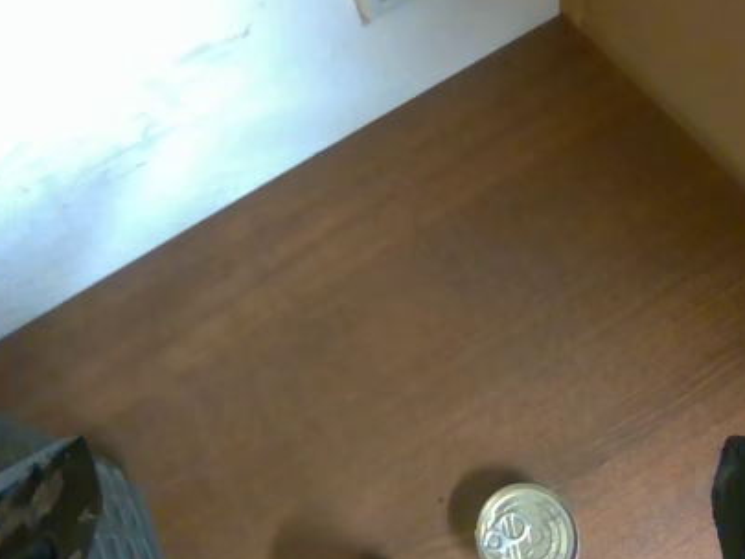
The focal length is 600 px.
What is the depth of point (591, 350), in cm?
52.3
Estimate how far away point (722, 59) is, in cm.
50.9
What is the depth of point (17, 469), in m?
0.08
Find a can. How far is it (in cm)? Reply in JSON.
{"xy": [528, 534], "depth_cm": 44.3}
